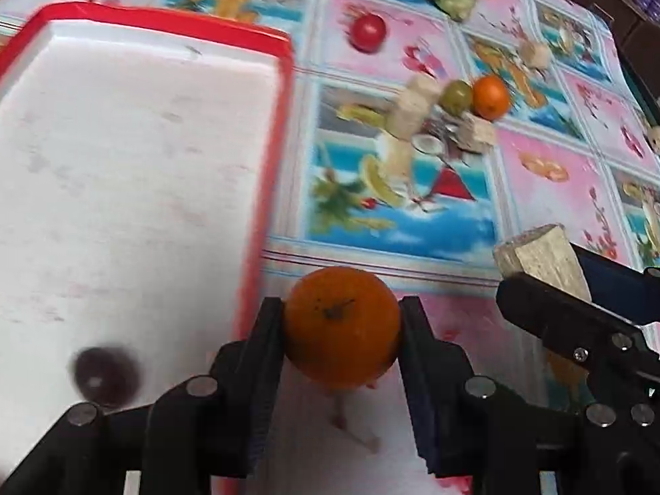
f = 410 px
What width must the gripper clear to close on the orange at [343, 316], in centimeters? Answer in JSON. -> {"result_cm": 2.9}
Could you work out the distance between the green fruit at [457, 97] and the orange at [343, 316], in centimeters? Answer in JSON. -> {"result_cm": 23.1}
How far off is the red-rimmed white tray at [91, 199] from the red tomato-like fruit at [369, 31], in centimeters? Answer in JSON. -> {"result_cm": 23.1}
